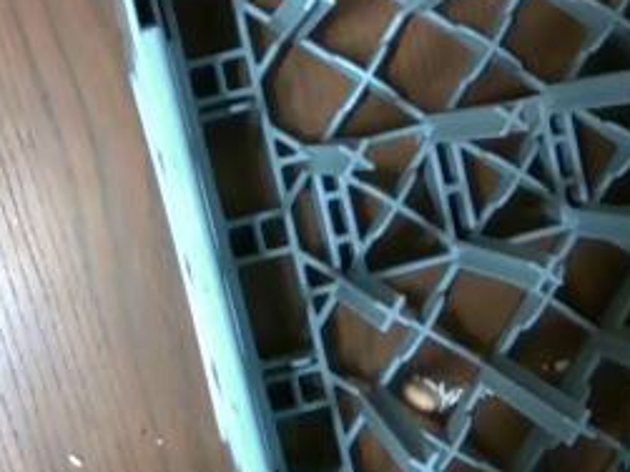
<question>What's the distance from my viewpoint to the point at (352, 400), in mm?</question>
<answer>It's roughly 353 millimeters from the lens.</answer>
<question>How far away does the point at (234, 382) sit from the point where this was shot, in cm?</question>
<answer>Estimated at 25.7 centimeters.</answer>
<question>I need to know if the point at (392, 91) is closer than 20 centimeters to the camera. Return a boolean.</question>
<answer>false</answer>
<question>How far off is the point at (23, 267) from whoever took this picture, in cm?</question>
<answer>Estimated at 34.0 centimeters.</answer>
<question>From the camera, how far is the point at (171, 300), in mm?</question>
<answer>Maybe 351 millimeters.</answer>
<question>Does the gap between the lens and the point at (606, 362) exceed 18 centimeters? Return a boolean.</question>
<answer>true</answer>
